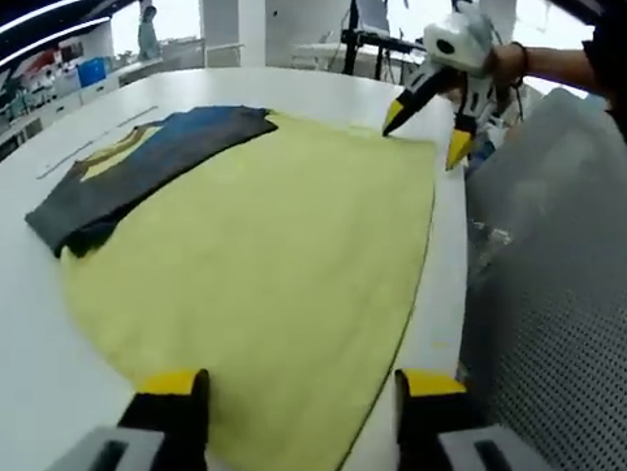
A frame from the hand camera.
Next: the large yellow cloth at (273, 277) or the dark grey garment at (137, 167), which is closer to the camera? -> The large yellow cloth.
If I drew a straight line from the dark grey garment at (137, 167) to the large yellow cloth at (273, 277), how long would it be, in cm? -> 23cm.
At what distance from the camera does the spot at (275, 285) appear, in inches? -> 6in.
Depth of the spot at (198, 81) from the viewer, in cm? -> 65cm.
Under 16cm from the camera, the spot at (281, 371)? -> Yes.
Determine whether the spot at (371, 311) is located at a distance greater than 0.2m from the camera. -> No.
